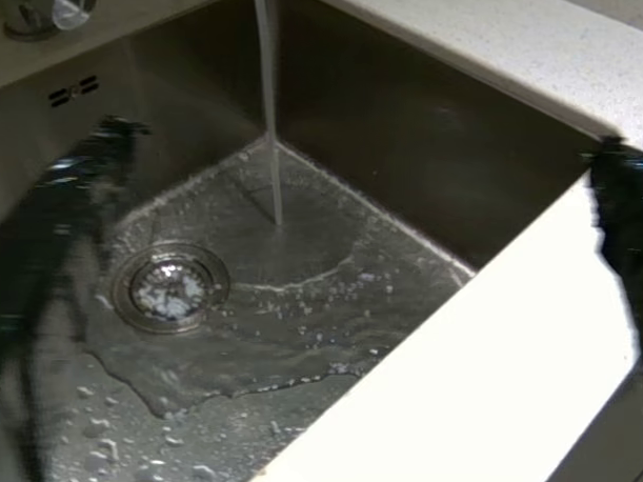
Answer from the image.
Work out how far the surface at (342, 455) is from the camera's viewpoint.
The surface at (342, 455) appears at a camera distance of 13.5 in.
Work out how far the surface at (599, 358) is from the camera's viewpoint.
The surface at (599, 358) appears at a camera distance of 15.3 in.
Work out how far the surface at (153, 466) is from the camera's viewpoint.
The surface at (153, 466) appears at a camera distance of 21.7 in.
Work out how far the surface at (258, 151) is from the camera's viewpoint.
The surface at (258, 151) appears at a camera distance of 32.3 in.
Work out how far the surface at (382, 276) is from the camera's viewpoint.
The surface at (382, 276) appears at a camera distance of 27.6 in.
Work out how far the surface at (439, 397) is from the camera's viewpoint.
The surface at (439, 397) appears at a camera distance of 14.4 in.
